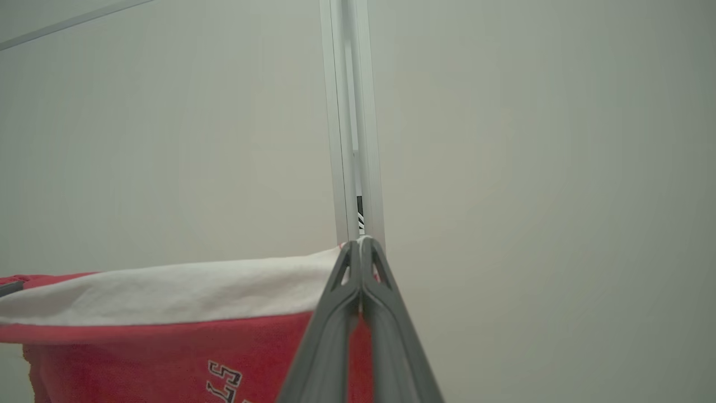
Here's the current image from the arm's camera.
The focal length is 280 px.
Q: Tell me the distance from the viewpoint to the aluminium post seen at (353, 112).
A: 47.0cm
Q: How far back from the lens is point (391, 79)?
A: 45.8cm
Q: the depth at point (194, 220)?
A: 54.3cm
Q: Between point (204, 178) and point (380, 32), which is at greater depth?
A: point (204, 178)
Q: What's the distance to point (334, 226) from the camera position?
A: 48.2cm
